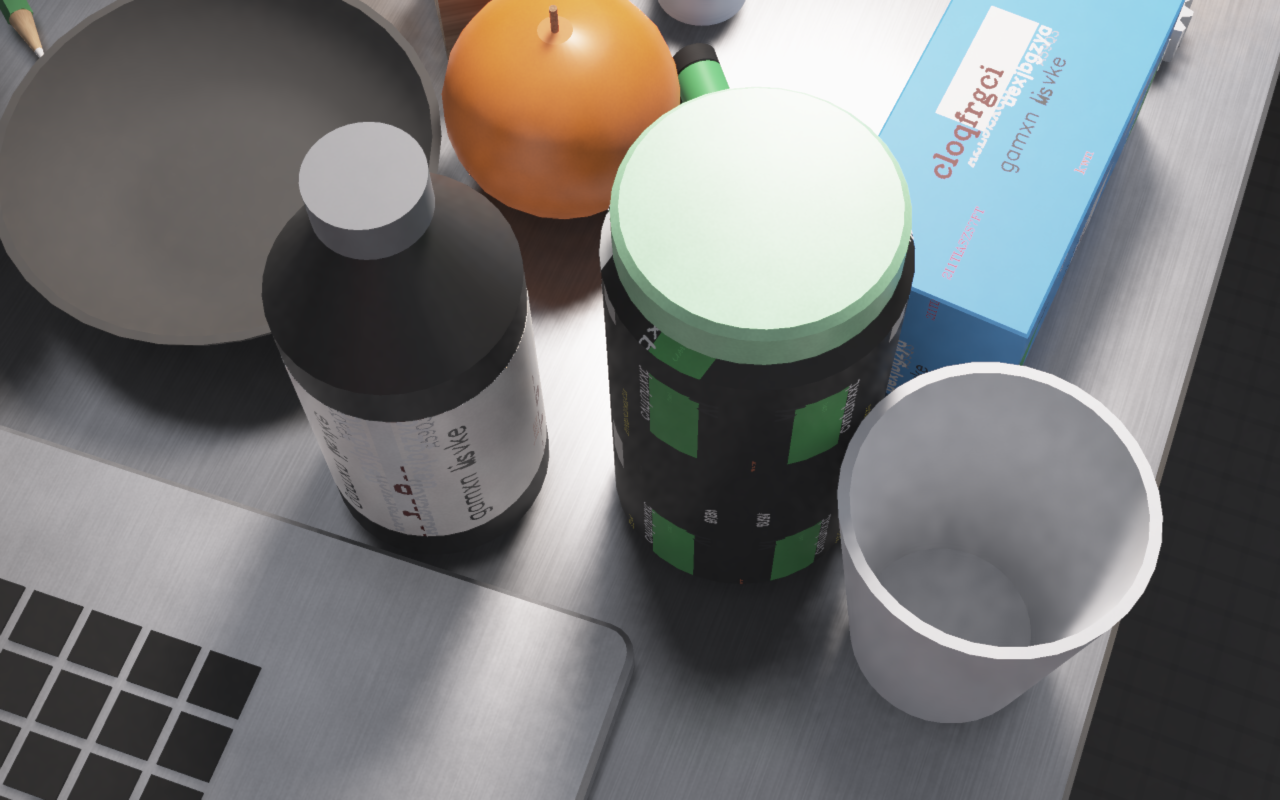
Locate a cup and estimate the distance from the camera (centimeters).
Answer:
[989, 535], 50.0 centimeters

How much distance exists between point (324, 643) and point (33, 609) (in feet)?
0.28

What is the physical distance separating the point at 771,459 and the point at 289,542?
6.32 inches

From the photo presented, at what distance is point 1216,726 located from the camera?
1330 millimetres

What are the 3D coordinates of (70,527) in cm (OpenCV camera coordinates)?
(-17.0, 3.8, 51.2)

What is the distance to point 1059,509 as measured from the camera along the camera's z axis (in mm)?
468

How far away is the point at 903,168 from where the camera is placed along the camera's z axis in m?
0.50

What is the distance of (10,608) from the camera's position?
50.0cm

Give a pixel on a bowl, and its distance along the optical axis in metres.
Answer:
(188, 152), 0.582 metres

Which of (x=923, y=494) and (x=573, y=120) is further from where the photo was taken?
(x=573, y=120)

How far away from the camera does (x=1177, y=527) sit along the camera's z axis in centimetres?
140.5

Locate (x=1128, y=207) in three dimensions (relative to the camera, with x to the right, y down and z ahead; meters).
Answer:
(0.162, -0.064, 0.571)

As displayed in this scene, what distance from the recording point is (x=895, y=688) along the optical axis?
47.5 centimetres

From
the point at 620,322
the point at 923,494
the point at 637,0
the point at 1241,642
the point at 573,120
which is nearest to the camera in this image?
the point at 620,322

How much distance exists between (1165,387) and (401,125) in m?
0.26

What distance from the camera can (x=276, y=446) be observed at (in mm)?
536

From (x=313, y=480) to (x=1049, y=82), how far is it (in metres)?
0.25

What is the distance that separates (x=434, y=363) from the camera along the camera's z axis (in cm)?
42.2

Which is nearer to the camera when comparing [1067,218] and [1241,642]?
[1067,218]
